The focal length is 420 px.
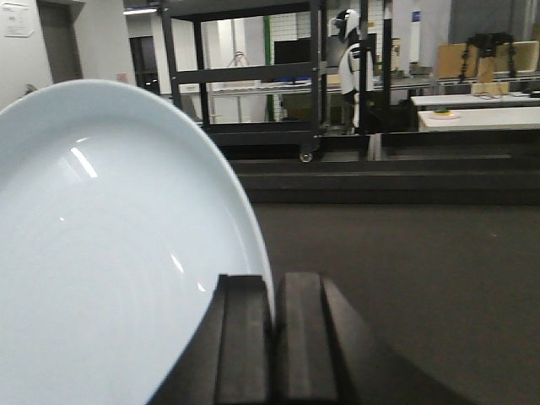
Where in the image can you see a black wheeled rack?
(245,76)

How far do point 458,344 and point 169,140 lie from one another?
0.549 m

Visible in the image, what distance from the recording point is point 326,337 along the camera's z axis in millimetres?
85

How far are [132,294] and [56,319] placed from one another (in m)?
0.035

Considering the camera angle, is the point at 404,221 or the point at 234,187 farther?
the point at 404,221

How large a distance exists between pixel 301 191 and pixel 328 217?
4.92 inches

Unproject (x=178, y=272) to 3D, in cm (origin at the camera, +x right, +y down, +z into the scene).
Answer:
(-3.7, 3.4, 17.1)

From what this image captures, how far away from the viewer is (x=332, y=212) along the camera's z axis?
1.059 meters

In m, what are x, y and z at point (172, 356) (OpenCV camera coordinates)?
(-0.038, 0.066, 0.165)

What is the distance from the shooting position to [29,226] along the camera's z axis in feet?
0.612

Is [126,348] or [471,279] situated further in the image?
[471,279]

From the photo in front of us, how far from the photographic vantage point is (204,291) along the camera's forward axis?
0.548 feet

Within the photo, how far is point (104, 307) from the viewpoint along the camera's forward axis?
0.174m

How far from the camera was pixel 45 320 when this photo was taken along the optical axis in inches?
6.99

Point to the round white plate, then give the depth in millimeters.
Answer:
(110,252), 178 millimeters

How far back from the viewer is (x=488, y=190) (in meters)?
1.023

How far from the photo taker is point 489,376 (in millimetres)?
513

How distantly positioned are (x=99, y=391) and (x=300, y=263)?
67.2 centimetres

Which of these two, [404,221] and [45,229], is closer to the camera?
[45,229]
